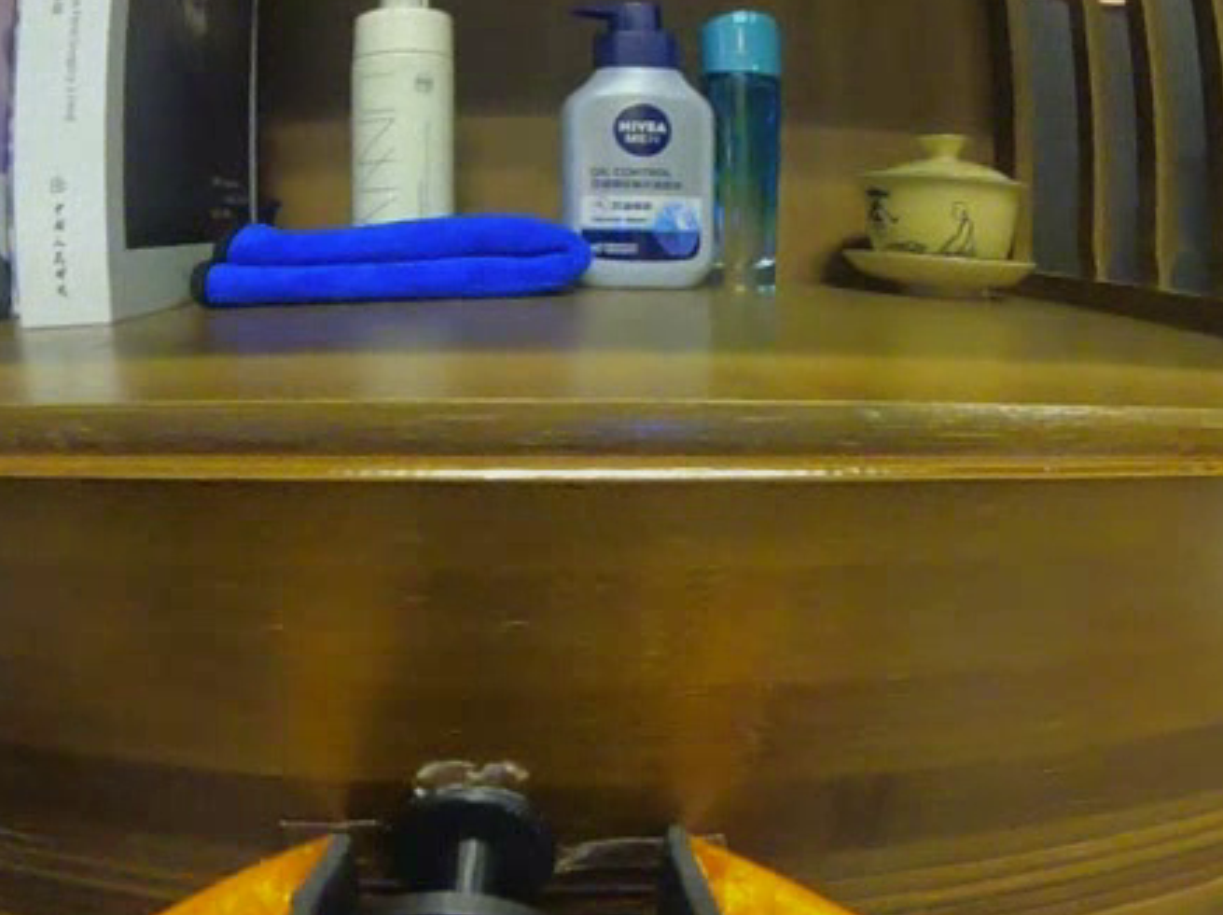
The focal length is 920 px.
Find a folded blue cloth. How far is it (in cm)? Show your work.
Location: (393, 264)
Edge pixels: (207, 267), (590, 252)
Size in the image = sqrt((590 - 207)**2 + (267 - 252)**2) = 383 px
Real size ~ 13.4 cm
Distance = focal length * real size / size in the image = 920 * 13.4 / 383 = 32.2 cm
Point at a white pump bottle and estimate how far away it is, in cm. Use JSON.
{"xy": [398, 74], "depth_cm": 33.9}
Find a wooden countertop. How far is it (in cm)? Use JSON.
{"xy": [535, 384], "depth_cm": 14.3}
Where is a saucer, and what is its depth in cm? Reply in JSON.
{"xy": [941, 275], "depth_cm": 35.0}
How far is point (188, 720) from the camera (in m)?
0.137
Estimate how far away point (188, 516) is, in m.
0.128
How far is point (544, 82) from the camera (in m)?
0.432
